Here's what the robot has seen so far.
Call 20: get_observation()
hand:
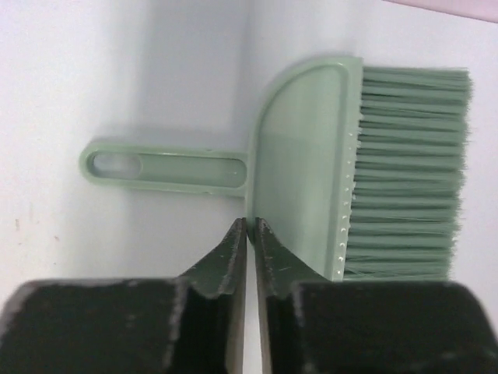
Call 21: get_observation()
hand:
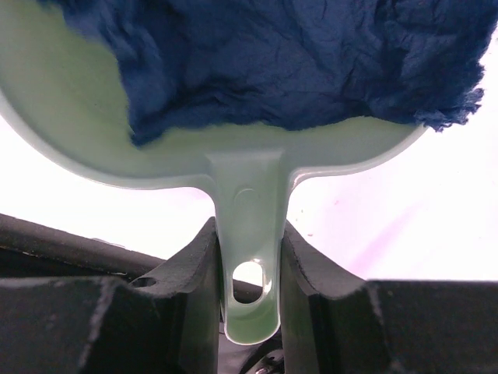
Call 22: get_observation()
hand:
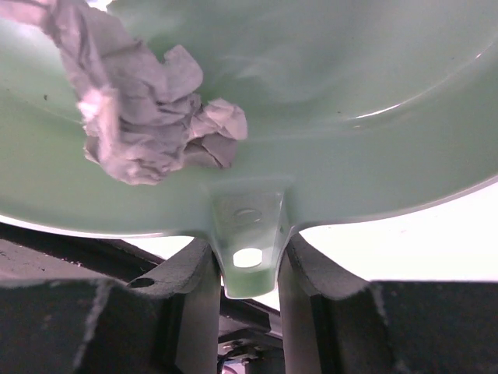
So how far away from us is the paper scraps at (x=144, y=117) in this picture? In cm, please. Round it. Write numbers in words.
Eight centimetres
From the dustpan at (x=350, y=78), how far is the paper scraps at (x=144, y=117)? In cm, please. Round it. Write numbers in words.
Six centimetres
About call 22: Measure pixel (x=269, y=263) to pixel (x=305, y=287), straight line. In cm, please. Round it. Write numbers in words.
Six centimetres
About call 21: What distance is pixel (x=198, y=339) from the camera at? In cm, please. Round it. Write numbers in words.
Seven centimetres
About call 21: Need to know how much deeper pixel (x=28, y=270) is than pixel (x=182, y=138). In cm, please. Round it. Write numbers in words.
Five centimetres
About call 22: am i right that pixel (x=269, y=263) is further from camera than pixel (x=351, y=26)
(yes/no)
Yes
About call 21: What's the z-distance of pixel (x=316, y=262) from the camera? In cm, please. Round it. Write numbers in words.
Nine centimetres
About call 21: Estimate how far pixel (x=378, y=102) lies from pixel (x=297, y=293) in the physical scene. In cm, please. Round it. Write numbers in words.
Eight centimetres
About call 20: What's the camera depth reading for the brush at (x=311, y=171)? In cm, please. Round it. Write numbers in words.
Fifteen centimetres
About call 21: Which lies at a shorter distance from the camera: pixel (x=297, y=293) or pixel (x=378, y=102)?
Pixel (x=297, y=293)
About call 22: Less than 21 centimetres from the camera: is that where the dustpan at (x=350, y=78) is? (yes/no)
Yes
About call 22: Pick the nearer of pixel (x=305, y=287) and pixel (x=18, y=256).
Pixel (x=305, y=287)
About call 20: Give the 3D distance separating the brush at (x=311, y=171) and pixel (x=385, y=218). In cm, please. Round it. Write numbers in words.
Five centimetres
